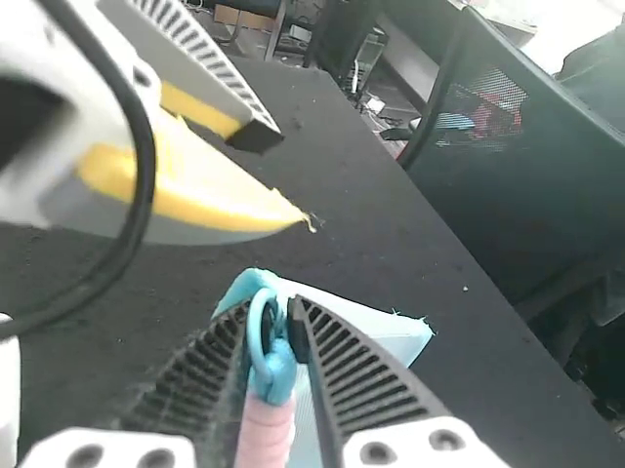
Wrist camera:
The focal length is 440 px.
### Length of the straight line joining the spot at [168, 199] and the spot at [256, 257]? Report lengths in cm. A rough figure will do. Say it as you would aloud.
Thirty-one centimetres

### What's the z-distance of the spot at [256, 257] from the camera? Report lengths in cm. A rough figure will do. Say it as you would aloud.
Forty centimetres

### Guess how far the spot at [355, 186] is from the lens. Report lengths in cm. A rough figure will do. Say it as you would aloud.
Fifty-three centimetres

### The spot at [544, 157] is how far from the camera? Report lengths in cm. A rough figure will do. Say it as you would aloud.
Sixty-four centimetres

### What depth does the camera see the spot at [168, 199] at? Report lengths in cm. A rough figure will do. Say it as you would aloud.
Nine centimetres

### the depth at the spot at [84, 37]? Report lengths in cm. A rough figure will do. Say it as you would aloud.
Seven centimetres

